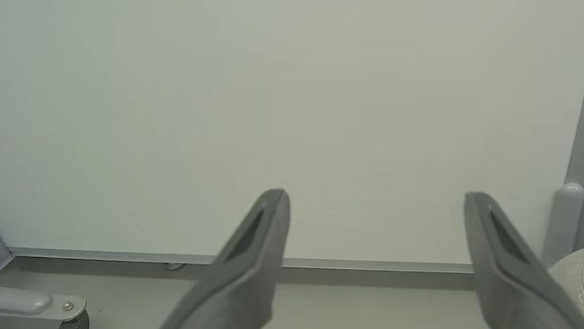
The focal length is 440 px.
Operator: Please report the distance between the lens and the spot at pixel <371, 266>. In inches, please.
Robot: 28.7 in
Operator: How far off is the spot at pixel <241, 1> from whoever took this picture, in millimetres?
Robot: 575 mm
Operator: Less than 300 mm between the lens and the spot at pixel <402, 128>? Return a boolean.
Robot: False
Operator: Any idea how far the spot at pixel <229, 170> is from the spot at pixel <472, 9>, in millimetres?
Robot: 413 mm
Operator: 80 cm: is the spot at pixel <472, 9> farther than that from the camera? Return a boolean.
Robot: False
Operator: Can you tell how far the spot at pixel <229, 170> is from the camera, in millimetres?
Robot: 699 mm
